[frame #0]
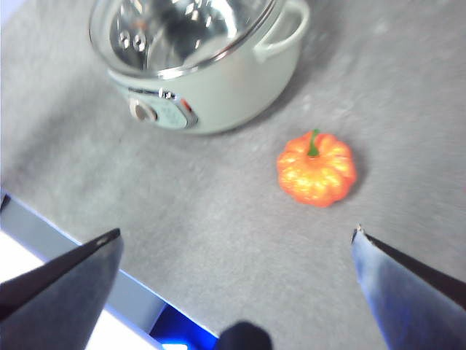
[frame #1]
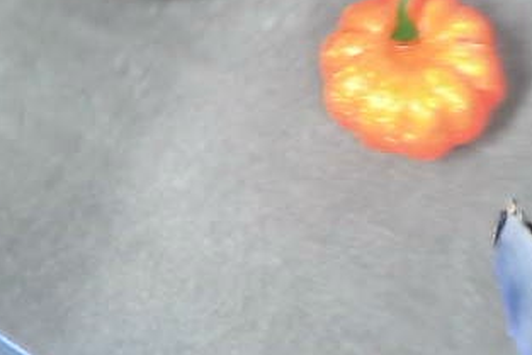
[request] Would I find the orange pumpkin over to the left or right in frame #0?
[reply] right
